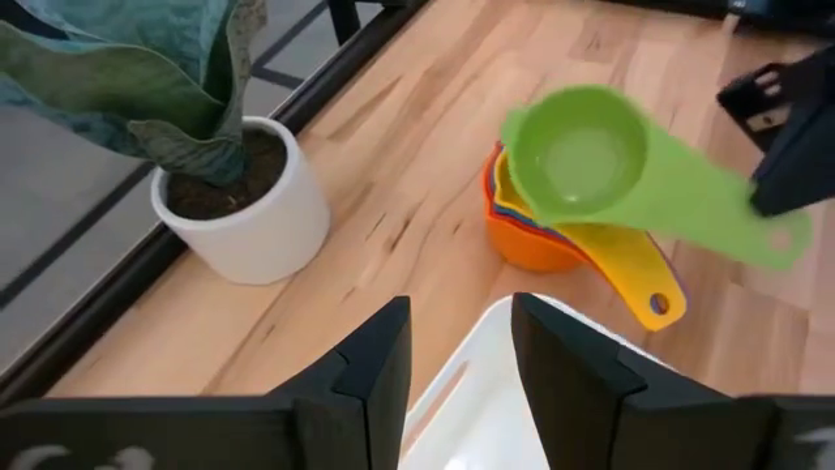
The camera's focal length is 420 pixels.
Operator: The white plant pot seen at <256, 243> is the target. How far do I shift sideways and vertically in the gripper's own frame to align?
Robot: left 118 millimetres and down 40 millimetres
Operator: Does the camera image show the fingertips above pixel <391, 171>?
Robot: no
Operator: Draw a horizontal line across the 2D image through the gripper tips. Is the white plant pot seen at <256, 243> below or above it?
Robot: above
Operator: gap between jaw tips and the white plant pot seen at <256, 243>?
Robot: 202 millimetres
